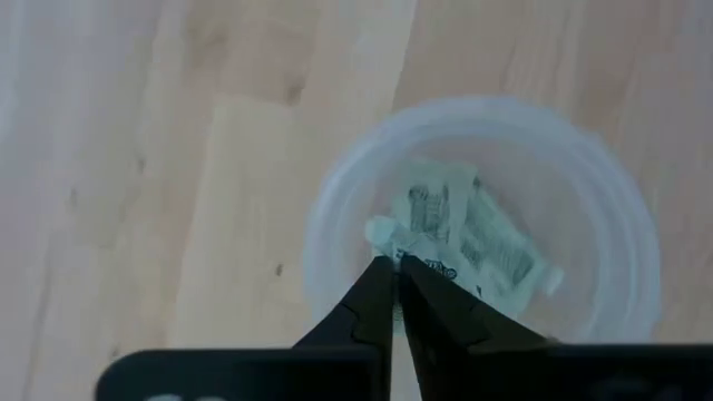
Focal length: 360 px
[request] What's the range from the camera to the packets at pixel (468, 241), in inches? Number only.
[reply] 5.8
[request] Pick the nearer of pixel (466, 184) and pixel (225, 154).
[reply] pixel (466, 184)
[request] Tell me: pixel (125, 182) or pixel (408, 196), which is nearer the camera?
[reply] pixel (408, 196)
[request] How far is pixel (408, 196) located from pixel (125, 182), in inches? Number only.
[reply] 6.0
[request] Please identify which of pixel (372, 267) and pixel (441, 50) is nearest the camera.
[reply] pixel (372, 267)
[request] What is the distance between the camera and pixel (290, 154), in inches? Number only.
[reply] 6.8
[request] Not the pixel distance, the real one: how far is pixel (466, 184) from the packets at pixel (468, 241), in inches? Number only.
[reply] 0.9
